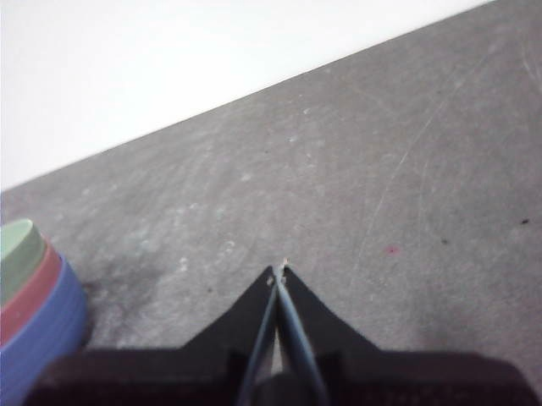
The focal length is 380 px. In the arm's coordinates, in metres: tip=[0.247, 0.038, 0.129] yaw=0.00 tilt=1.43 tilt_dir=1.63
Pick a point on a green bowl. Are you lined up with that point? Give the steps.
Green bowl: at (19, 247)
Going straight down, the gripper lands: below the image
Error right in the image ≈ -0.207 m
Error up in the image ≈ 0.123 m
Image right, in the arm's axes = (cos(yaw), sin(yaw)) = (cos(0.00), sin(0.00)) = (1.000, 0.000)
Image up, in the arm's axes = (-sin(yaw), cos(yaw)) = (0.000, 1.000)
Move = error right * image right + error up * image up = -0.207 * (1.000, 0.000) + 0.123 * (0.000, 1.000) = (-0.207, 0.123) m
New position = tip + move = (0.247, 0.038) + (-0.207, 0.123) = (0.040, 0.161) m
Length of the move = sqrt((-0.207)^2 + 0.123^2) = 0.241 m
Lined up (within 0.02 m)? 0.241 >= 0.02, so no
